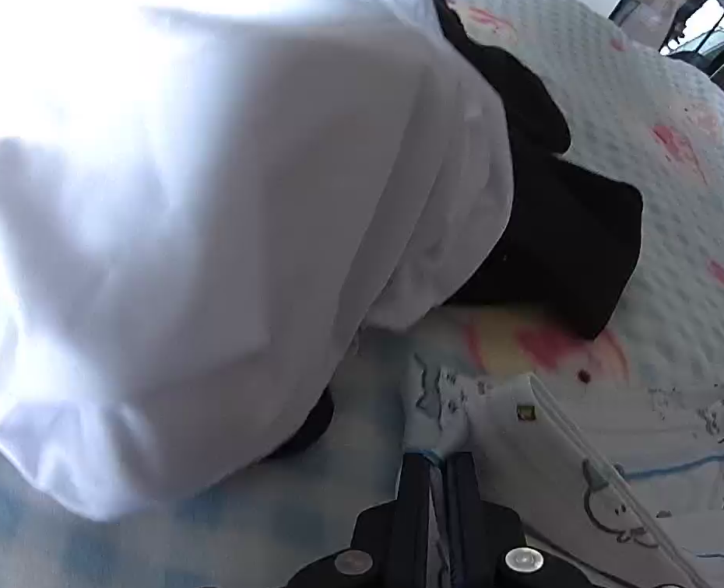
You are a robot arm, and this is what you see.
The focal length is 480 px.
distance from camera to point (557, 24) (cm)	67.2
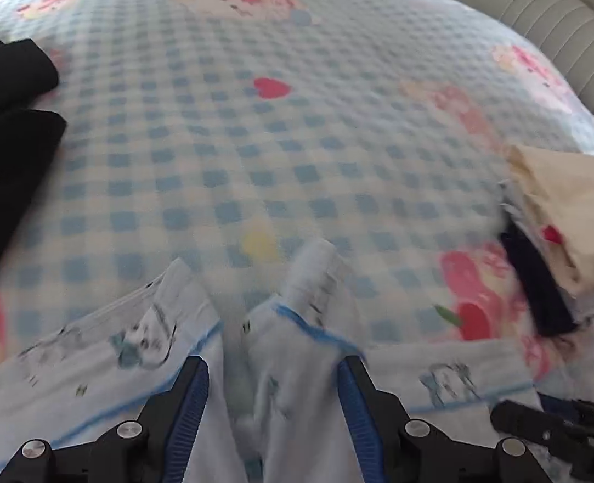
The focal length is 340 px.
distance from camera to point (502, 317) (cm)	20.6
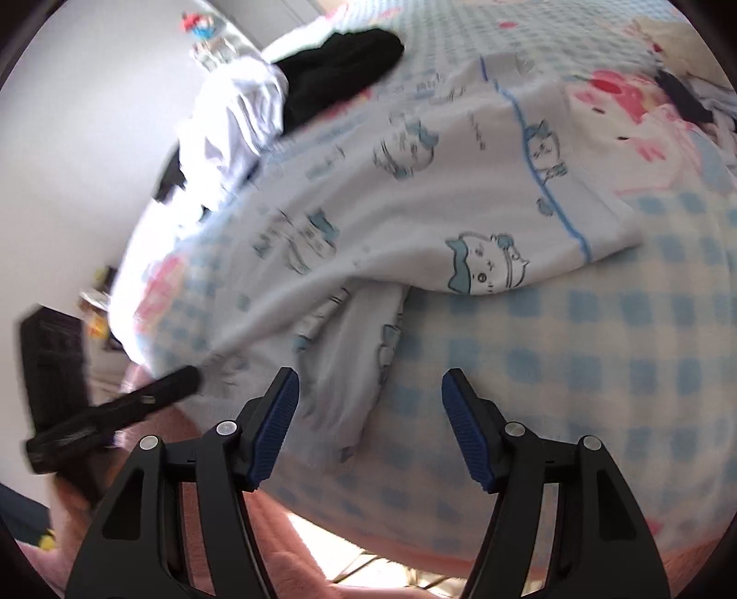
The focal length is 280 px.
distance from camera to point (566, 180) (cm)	10.7
